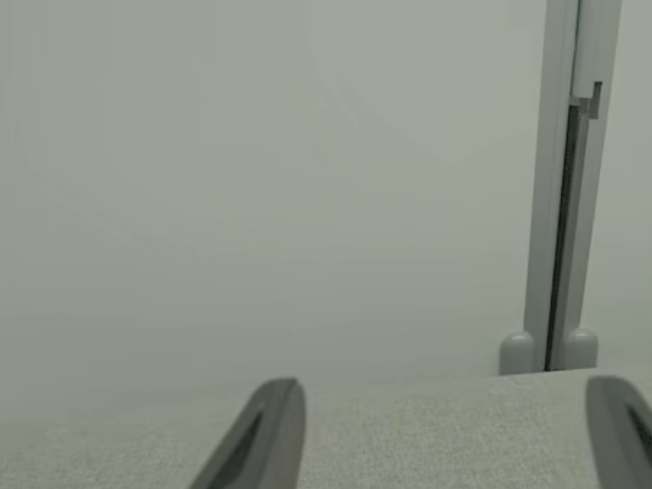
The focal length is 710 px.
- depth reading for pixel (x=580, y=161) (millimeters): 706
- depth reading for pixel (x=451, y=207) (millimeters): 715
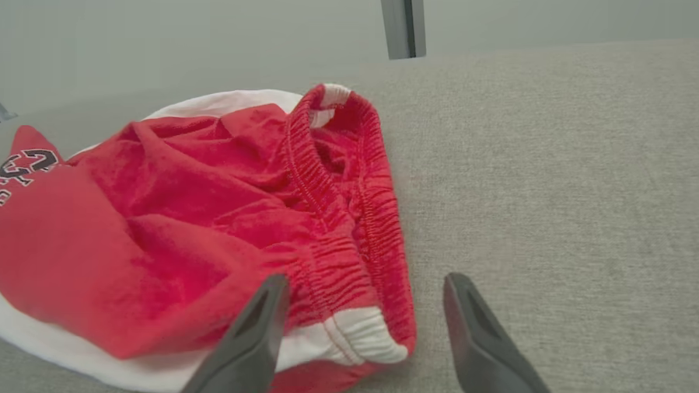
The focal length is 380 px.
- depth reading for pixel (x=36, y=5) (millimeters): 802
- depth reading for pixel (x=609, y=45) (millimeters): 320
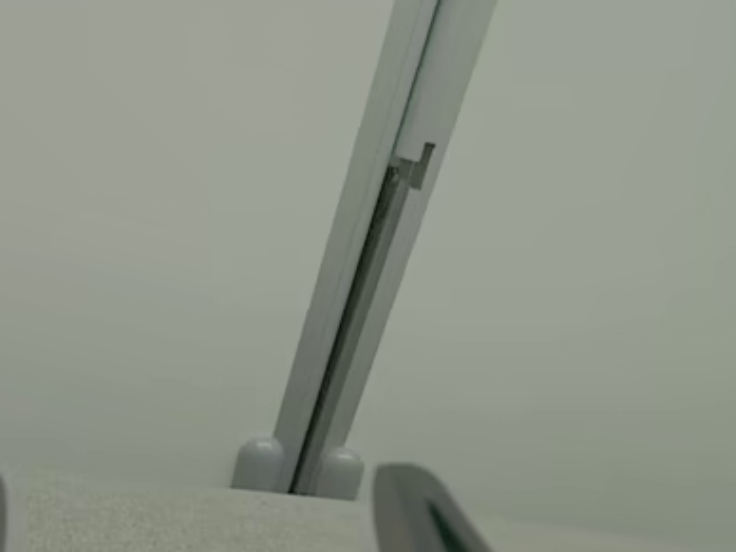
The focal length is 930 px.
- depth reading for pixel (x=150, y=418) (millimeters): 752
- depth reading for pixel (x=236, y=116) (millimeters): 694
